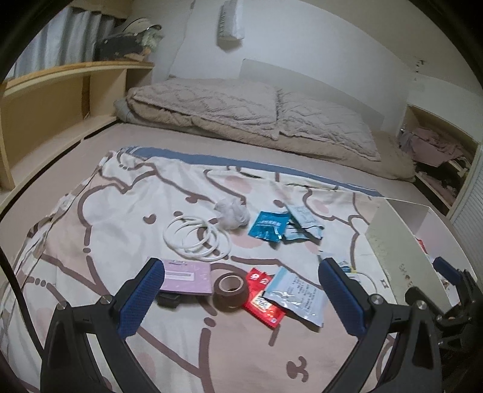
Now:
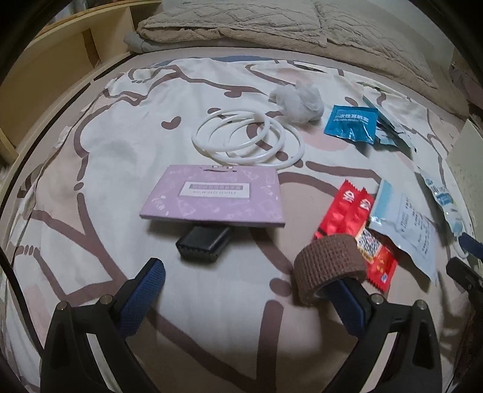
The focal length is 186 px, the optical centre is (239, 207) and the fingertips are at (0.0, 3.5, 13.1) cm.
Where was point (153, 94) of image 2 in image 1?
[137, 187]
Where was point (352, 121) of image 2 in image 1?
[268, 226]
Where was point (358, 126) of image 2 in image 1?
[271, 229]
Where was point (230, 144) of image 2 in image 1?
[186, 243]
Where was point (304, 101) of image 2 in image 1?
[235, 214]
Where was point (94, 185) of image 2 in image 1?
[99, 253]
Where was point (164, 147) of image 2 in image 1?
[146, 237]
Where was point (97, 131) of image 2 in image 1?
[96, 209]
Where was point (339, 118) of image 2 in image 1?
[260, 223]
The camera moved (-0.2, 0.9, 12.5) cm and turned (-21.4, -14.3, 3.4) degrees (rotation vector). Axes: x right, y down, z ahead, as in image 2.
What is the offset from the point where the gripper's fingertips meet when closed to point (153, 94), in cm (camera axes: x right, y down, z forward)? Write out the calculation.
Match in image 1: (137, 187)
Lens distortion: too large to triangulate
Estimated depth: about 22.2 cm
Right of the camera: about -13.0 cm
Down from the camera: about -17.3 cm
From the fingertips = (right, down, depth) - fingertips = (-13.0, -17.3, 22.2) - (0.0, 3.5, 13.1) = (-13.0, -20.8, 9.1) cm
Between the fingers? no
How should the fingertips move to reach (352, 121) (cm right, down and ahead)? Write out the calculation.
Match in image 1: (268, 226)
Lens distortion: too large to triangulate
Estimated depth: about 16.9 cm
Right of the camera: about 13.1 cm
Down from the camera: about -9.9 cm
From the fingertips = (right, down, depth) - fingertips = (13.1, -9.9, 16.9) - (0.0, 3.5, 13.1) = (13.1, -13.4, 3.8) cm
Between the fingers? no
